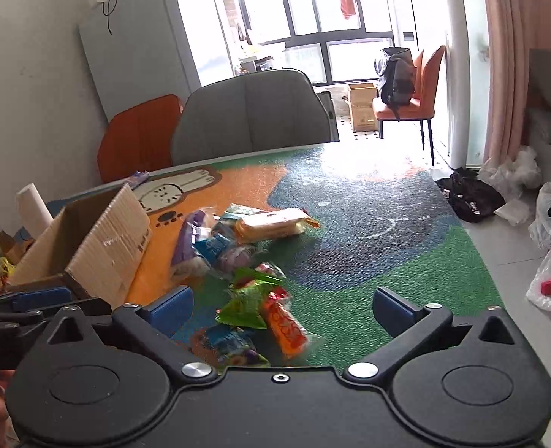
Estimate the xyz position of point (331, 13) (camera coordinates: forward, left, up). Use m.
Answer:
(2.446, -0.609, 2.311)

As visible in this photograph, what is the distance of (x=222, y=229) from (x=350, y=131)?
2.540 meters

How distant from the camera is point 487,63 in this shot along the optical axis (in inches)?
46.24

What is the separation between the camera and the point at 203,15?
97.9 centimetres

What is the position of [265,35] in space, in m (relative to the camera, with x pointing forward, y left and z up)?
(2.714, 0.120, 2.137)

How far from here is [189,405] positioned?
0.046 m

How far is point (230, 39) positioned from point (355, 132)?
5.345 ft

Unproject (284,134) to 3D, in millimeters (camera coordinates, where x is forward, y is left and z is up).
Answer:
(771, -25, 251)

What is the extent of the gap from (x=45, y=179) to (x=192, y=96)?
0.685 m

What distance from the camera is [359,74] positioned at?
2845 millimetres

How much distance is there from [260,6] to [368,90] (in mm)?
1606

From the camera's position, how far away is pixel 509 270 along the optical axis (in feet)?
3.266

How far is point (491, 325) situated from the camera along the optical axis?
68mm

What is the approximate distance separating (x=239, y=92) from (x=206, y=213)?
0.532 m

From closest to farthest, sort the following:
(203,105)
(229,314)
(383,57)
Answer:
(229,314) < (203,105) < (383,57)

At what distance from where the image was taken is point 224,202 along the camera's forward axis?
484 mm

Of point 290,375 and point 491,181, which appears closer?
point 290,375

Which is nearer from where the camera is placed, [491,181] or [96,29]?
[96,29]

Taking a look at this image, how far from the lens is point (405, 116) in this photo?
163.2 cm

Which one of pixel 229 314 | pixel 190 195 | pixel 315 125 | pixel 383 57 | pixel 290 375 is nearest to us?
pixel 290 375

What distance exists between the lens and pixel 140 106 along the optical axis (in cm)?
100.6

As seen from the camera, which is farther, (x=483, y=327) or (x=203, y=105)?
(x=203, y=105)

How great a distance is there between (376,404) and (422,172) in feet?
1.529
